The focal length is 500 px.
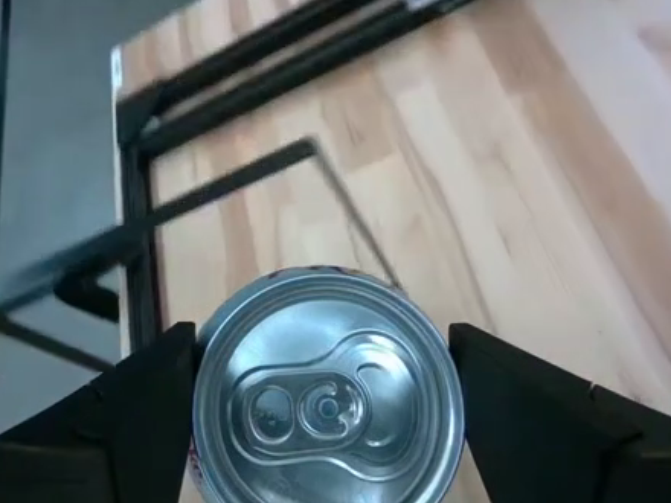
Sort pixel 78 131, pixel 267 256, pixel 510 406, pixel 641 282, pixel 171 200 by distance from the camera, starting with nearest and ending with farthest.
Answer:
pixel 510 406
pixel 641 282
pixel 267 256
pixel 171 200
pixel 78 131

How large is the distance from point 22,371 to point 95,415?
1.84 metres

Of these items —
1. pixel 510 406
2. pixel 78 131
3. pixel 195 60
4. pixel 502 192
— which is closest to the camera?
pixel 510 406

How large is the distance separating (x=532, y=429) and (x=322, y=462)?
0.04m

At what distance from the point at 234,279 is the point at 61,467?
39.0 centimetres

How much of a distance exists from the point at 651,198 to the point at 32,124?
2395 mm

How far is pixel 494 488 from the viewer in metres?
0.09

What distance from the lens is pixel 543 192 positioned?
373 mm

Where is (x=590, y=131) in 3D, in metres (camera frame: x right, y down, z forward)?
(0.183, -0.087, 0.380)

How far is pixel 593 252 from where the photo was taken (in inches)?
13.60

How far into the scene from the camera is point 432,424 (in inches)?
3.87

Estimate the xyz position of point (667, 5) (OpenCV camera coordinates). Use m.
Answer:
(0.247, -0.185, 0.402)

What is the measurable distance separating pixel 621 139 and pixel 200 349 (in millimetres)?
369

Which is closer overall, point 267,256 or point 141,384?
point 141,384

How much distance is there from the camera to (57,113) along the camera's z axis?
2.04m

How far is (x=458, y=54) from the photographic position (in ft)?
1.48

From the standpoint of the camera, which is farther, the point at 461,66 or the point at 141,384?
the point at 461,66

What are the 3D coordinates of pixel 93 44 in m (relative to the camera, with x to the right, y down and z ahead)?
(-1.110, -0.951, 2.160)

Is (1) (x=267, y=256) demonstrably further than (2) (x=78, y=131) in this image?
No

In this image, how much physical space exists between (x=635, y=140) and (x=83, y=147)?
197.0cm

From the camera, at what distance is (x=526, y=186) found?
37.9cm

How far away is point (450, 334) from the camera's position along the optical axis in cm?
11.2

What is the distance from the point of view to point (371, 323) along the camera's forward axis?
10.2cm
